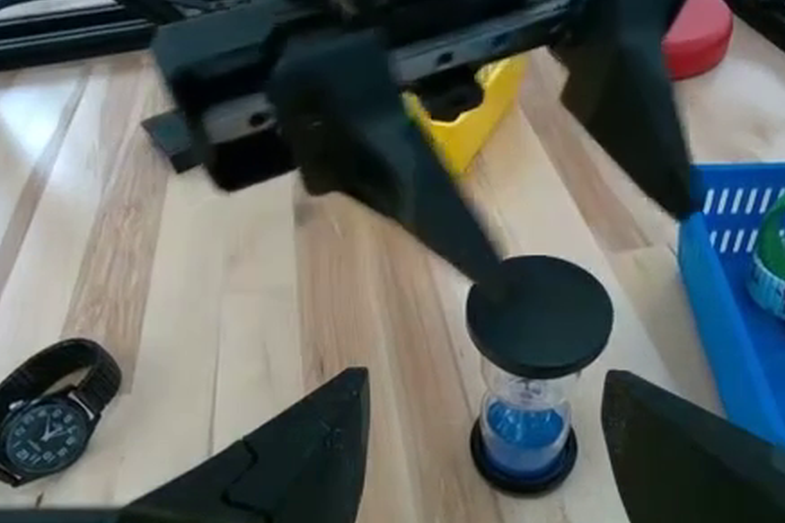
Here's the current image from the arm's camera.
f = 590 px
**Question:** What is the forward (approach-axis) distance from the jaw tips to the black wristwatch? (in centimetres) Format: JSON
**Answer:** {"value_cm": 12.0}

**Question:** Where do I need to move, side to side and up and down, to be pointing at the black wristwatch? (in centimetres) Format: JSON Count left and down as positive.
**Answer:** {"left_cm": 18.4, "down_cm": 8.5}

